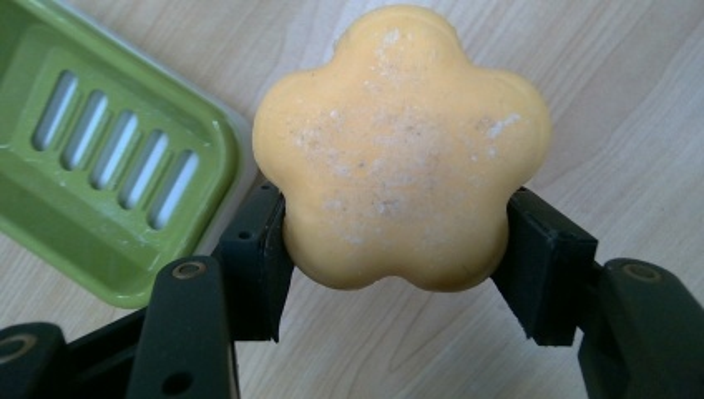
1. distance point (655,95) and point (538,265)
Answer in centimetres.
12.8 centimetres.
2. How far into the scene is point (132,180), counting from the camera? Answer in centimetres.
17.4 centimetres.
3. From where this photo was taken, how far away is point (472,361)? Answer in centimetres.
17.1 centimetres.
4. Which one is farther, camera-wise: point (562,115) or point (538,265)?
Point (562,115).
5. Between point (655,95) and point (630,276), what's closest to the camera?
Point (630,276).
